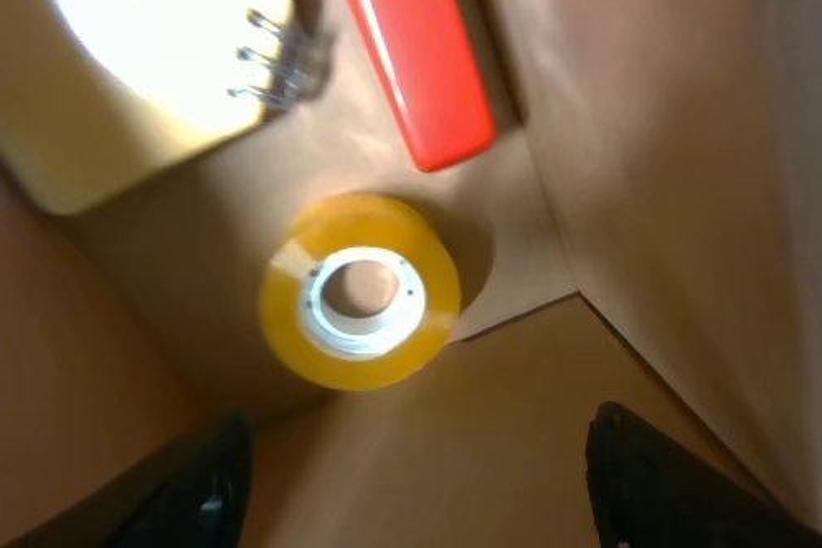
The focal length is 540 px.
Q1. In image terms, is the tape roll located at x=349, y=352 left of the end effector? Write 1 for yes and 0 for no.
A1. 1

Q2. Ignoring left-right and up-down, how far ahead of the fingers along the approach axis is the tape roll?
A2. 59 millimetres

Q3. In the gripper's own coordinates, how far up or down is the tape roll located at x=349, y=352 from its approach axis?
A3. down: 22 millimetres

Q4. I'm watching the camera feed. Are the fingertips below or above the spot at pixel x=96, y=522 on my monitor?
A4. above

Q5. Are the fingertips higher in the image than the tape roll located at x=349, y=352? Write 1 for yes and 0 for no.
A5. 0

